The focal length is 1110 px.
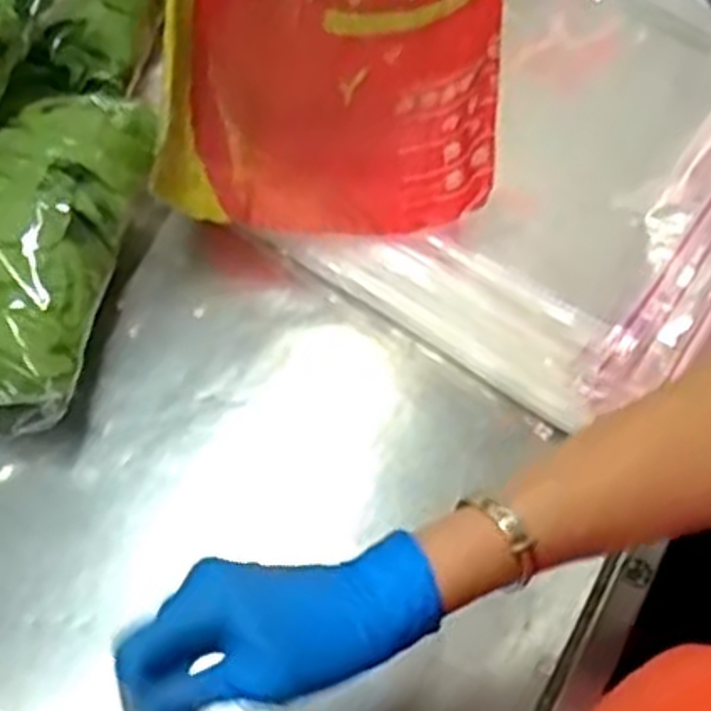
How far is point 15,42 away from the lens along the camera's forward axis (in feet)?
2.051

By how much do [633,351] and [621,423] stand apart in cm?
20.4

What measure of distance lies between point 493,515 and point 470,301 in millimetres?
245

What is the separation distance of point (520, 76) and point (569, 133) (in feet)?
0.189

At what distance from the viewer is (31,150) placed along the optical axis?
2.127 ft

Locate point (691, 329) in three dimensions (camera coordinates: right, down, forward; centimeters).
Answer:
(19.6, -1.2, 68.6)

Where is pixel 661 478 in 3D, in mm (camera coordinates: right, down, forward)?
(125, 52, 470)

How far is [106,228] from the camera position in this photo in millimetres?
654

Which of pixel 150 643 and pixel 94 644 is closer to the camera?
pixel 150 643

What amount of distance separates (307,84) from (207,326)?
0.184 m

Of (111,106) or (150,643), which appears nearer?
(150,643)

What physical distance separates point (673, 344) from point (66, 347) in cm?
35.5

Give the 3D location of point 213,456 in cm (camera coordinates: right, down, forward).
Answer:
(-8.4, 6.0, 64.8)

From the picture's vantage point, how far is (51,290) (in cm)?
61.7

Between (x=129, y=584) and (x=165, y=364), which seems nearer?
(x=129, y=584)

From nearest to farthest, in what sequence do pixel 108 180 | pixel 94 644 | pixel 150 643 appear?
1. pixel 150 643
2. pixel 94 644
3. pixel 108 180

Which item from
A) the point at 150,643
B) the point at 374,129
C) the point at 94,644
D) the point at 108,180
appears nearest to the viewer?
the point at 150,643

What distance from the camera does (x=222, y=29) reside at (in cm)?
73.4

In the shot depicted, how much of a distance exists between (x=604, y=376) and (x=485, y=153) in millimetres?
150

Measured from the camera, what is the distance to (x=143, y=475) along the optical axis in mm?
627

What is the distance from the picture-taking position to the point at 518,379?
0.667m

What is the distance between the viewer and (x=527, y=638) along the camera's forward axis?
1.949 feet

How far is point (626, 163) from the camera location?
737mm
